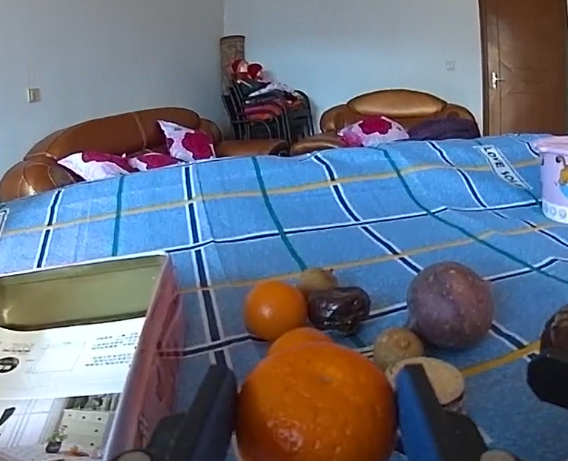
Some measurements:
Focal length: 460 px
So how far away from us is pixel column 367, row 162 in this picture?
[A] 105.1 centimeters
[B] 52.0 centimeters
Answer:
[B] 52.0 centimeters
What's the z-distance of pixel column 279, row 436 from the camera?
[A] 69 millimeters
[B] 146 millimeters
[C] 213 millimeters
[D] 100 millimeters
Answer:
[D] 100 millimeters
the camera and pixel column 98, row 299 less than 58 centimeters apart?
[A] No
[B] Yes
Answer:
[B] Yes
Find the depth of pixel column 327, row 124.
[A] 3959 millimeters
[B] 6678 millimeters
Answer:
[A] 3959 millimeters
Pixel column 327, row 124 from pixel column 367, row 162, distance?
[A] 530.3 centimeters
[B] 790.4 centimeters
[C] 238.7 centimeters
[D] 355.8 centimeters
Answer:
[D] 355.8 centimeters
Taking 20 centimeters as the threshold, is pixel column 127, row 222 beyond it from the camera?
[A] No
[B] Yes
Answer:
[B] Yes
